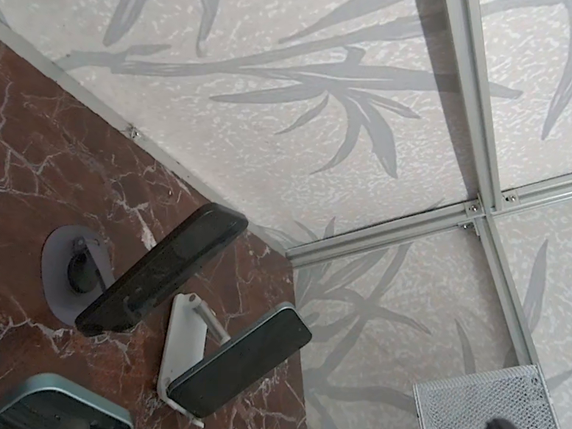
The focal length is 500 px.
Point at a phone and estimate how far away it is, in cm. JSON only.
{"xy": [246, 357], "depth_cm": 50.3}
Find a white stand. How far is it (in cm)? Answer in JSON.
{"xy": [193, 318], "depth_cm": 57.5}
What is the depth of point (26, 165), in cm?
42.4
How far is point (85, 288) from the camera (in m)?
0.439
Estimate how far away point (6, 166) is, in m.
0.404
